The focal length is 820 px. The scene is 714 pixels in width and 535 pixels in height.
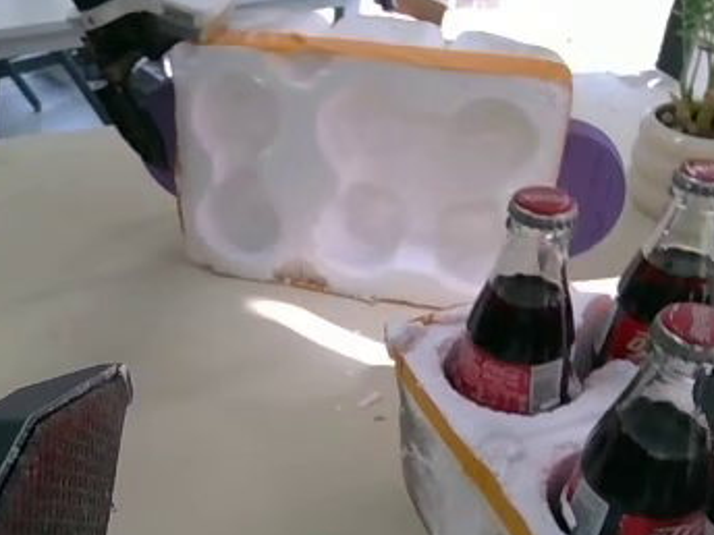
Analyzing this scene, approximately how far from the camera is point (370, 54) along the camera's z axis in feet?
1.66

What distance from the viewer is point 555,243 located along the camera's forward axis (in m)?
0.35

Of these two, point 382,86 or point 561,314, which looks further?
point 382,86

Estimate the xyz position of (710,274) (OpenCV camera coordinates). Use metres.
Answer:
(0.159, 0.004, 0.382)

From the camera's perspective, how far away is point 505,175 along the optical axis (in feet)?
1.72

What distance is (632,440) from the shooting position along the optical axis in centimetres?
27.7

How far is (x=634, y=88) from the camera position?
0.99m

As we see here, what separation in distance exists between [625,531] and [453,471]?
0.09 meters

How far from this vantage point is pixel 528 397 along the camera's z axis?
1.178ft

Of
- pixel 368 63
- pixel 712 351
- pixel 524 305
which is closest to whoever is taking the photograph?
pixel 712 351

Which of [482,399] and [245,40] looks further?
[245,40]

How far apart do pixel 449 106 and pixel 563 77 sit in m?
0.07

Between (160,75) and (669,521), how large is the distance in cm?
40.3

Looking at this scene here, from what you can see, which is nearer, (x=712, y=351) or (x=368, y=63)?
(x=712, y=351)

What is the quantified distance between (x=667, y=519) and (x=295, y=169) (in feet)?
1.12

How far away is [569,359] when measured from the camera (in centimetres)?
37.1

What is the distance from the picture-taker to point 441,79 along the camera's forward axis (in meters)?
0.50

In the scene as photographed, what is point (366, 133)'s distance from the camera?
529 millimetres

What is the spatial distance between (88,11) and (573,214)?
13.20 inches

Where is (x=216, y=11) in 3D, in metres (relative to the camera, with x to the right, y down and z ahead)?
(-0.085, -0.154, 0.504)

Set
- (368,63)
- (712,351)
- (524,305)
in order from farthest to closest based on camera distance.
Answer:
(368,63)
(524,305)
(712,351)

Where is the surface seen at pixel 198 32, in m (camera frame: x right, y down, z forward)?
(-0.097, -0.143, 0.508)

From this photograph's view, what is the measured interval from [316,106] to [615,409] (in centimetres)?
30.2
